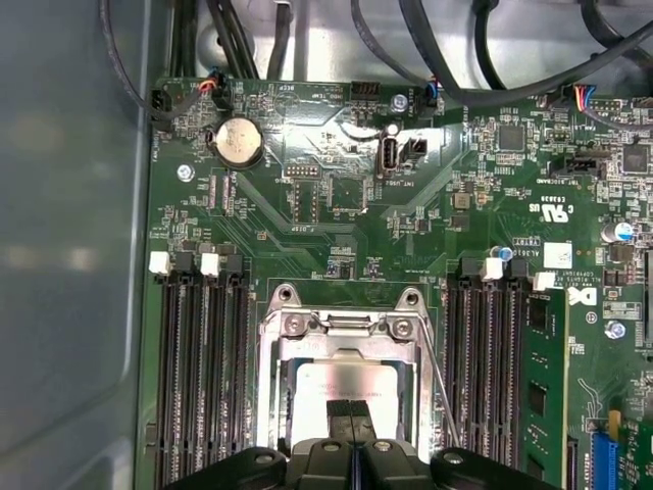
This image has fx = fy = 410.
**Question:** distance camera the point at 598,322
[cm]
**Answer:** 18.1 cm

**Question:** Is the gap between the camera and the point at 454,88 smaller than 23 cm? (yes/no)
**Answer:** Yes

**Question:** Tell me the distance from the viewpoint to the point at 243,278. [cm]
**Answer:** 16.5 cm

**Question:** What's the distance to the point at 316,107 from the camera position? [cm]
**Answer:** 18.2 cm

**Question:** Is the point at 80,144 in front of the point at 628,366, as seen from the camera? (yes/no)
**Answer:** Yes

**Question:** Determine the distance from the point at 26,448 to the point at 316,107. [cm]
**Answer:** 16.0 cm

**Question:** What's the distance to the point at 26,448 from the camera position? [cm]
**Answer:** 11.2 cm

